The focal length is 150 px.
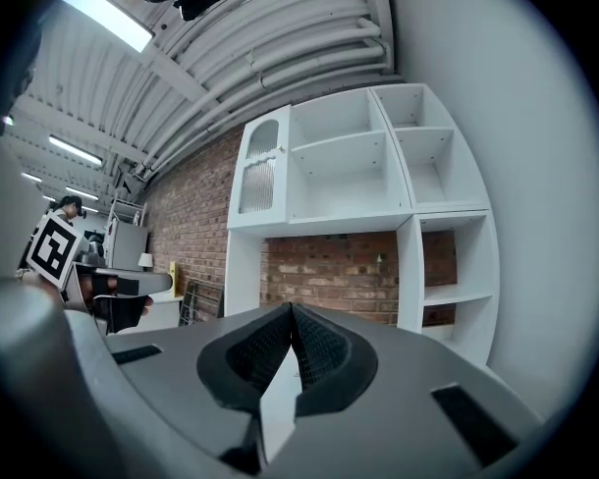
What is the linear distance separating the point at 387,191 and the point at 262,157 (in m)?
0.577

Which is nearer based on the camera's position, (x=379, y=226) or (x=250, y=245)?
(x=379, y=226)

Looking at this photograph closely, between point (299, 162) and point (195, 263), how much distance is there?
119.8 cm

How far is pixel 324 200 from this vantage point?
2.385ft

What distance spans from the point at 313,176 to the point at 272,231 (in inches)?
14.61

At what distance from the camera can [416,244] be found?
36.8cm

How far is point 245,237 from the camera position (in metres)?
0.711

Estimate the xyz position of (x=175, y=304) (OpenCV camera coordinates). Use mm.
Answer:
(-1069, 582, 1001)

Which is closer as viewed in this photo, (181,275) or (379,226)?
(379,226)

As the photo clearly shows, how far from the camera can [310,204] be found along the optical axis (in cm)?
75.1

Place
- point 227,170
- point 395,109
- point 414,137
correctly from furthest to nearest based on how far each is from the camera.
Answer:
1. point 227,170
2. point 395,109
3. point 414,137

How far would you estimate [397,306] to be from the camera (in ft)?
1.987

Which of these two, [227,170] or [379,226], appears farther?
[227,170]

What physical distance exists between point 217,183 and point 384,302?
5.048 feet

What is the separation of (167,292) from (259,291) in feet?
3.623

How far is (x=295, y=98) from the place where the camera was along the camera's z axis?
1.055 meters

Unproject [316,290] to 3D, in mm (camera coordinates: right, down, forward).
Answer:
(90, 264, 754)

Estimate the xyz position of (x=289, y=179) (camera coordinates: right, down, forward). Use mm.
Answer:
(-39, -235, 548)

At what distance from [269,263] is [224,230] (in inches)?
19.54

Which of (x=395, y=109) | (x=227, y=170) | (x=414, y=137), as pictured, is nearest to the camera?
(x=414, y=137)

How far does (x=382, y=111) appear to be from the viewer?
1.453ft

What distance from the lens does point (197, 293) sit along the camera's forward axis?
1084 mm

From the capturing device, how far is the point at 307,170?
0.698 m
